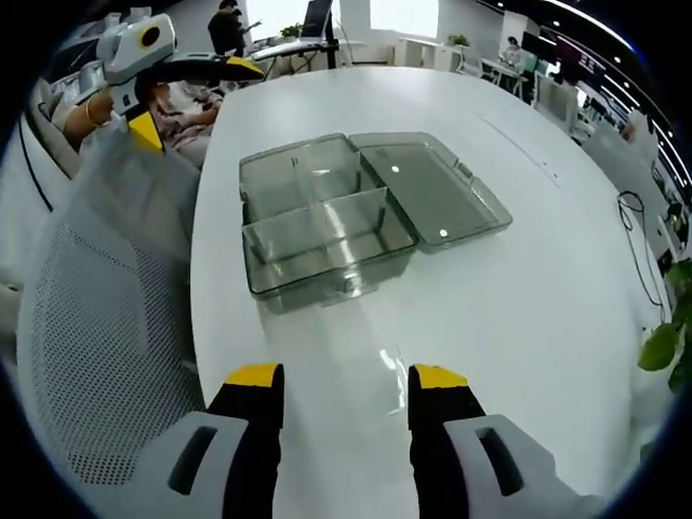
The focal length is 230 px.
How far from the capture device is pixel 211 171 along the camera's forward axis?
0.896 feet

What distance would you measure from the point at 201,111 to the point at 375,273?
1.271m

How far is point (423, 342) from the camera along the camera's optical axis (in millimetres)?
155

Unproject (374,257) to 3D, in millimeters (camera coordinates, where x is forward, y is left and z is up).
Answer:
(137, -17, 4)

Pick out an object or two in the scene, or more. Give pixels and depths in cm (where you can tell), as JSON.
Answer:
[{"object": "mesh chair", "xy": [98, 314]}, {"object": "box", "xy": [319, 227], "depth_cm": 17.6}]

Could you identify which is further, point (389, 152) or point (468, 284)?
point (389, 152)

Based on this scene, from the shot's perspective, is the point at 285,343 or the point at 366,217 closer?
the point at 285,343

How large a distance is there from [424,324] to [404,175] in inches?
5.50

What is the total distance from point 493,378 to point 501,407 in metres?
0.026

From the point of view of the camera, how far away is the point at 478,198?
0.634 feet

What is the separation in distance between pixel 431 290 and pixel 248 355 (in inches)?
6.01

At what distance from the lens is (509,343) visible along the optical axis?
0.148 meters

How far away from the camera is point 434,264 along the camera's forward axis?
187mm

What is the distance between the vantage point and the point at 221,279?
0.604 feet

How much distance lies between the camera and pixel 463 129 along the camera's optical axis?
32.6cm

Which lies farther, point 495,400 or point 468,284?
point 468,284

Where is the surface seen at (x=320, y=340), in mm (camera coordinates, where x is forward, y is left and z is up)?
(158, 19, -55)

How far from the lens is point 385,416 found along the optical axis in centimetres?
12.9
